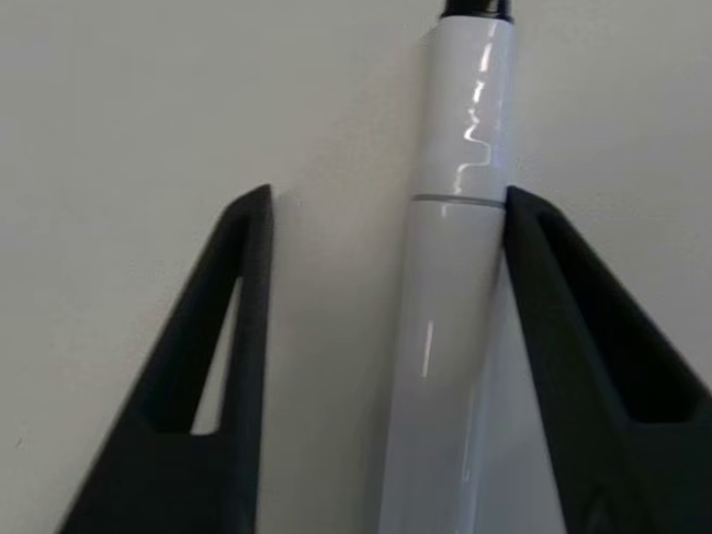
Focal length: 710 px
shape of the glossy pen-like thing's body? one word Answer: cylindrical
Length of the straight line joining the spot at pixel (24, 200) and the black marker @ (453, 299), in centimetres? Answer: About 8.3cm
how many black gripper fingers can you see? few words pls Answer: two fingers
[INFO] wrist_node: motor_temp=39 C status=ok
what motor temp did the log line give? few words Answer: 39 C
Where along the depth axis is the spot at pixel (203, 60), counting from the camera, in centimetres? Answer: About 13.3cm
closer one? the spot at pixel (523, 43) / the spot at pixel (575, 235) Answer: The spot at pixel (575, 235)
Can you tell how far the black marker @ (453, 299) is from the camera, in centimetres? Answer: About 12.2cm
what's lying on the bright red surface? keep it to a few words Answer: surface is pale grey, not red; a pen-like object
